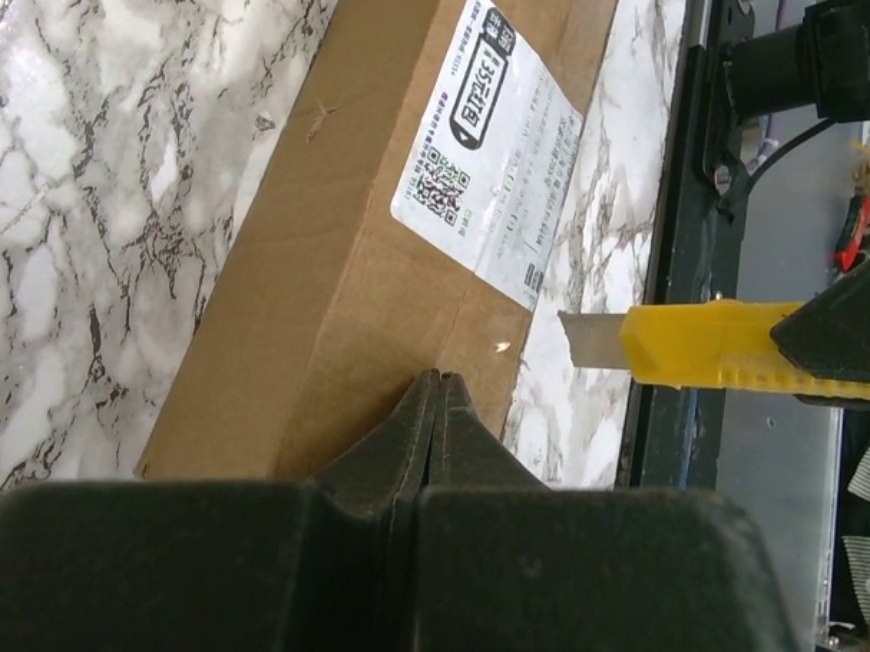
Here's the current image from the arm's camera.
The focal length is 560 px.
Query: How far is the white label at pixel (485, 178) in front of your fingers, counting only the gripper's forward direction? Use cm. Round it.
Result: Roughly 5 cm
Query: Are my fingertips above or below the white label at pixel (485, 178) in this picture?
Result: Below
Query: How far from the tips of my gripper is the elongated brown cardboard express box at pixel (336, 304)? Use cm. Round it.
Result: Roughly 4 cm
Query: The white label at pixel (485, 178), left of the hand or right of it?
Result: Right
